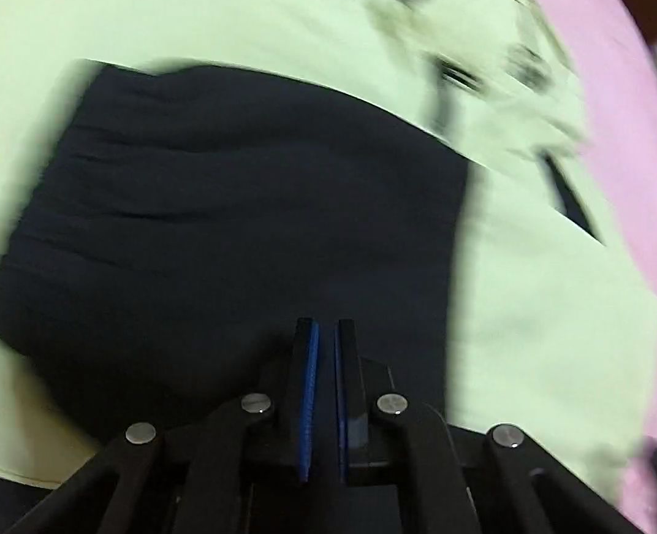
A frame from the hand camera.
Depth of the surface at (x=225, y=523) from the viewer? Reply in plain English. The camera's distance to the surface at (x=225, y=523) comes out to 5.1 centimetres.
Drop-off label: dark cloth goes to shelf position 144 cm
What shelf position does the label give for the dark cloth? The label gives shelf position 144 cm for the dark cloth.
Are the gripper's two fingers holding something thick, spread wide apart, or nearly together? Nearly together
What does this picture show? A black robot gripper is held over a piece of dark cloth lying on pale yellow-green fabric, with pink material along the right side.
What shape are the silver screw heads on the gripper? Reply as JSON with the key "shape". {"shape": "round"}
